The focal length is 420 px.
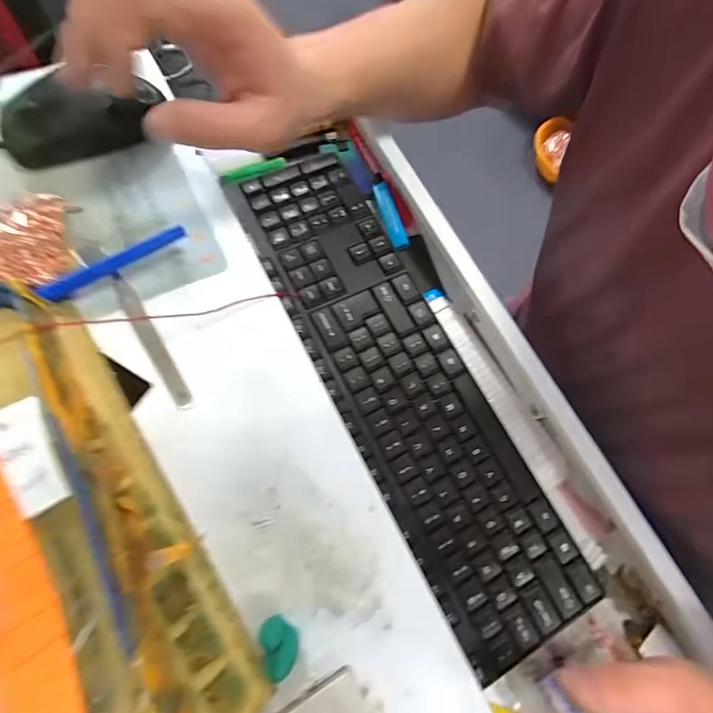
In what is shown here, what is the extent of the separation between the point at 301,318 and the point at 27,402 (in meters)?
0.188

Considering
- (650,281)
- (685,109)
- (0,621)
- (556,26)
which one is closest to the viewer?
(0,621)

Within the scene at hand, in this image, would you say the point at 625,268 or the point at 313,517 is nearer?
the point at 313,517

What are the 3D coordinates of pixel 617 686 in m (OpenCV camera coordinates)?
(0.129, 0.163, 0.207)

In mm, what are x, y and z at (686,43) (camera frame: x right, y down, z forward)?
(166, -158, 210)

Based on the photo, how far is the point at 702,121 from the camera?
21.3 cm

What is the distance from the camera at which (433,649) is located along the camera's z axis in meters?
0.233

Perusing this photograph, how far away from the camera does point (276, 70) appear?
0.239 metres

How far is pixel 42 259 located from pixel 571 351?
386 millimetres

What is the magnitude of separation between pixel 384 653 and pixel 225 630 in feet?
0.284

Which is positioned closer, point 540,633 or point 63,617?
point 63,617

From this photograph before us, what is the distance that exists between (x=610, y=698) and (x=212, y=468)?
235mm

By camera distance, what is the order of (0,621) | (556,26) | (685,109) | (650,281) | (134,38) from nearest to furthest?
(0,621)
(134,38)
(685,109)
(650,281)
(556,26)

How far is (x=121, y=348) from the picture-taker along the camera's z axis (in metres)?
0.262

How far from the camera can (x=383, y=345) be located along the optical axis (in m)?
0.335

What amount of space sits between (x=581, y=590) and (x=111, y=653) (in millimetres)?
289

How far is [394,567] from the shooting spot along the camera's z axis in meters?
0.243

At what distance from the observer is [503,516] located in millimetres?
303

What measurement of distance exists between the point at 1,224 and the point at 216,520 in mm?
229

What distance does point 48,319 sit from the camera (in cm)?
20.4

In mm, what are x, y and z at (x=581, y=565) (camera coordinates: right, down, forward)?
(161, 149, 299)

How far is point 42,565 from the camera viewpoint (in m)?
0.174

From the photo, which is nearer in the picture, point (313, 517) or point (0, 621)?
point (0, 621)
